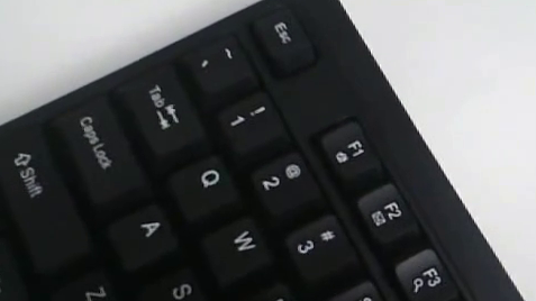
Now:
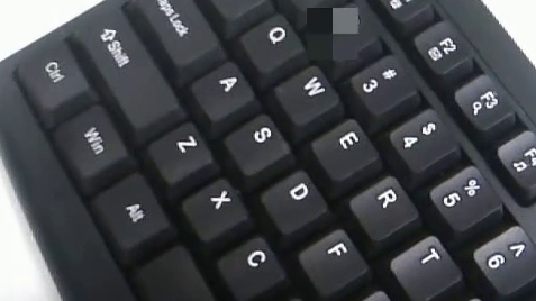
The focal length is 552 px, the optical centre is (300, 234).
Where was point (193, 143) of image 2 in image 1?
[103, 294]
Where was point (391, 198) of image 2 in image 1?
out of view
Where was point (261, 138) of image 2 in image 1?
[179, 295]
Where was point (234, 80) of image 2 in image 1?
[157, 225]
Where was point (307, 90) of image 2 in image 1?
[236, 244]
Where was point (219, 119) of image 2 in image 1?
[135, 269]
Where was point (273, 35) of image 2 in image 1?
[206, 178]
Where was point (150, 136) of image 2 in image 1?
[54, 281]
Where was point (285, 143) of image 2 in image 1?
out of view
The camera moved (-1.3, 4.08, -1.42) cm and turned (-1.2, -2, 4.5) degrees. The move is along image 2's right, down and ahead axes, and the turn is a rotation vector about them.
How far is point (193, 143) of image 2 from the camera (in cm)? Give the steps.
Same point in image 1: (103, 294)
Lens distortion: small
Without the rotation = (103, 294) rotated by (1.2, 2, -4.5) degrees = (130, 296)
Parallax in y = 296 - 143 = 153 px
Pixels from centre = 296 - 234 = 62 px
Depth = (focal length * move down - pixels from centre * move ahead) / parallax = (552 * 4.08 - 62 * (-1.42)) / 153 = (2252.16 - (-88.04)) / 153 = 2340.2 / 153 = 15.3 cm
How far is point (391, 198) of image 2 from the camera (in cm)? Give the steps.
Same point in image 1: out of view, so can't triangulate
Estimated depth ~ 14.6 cm
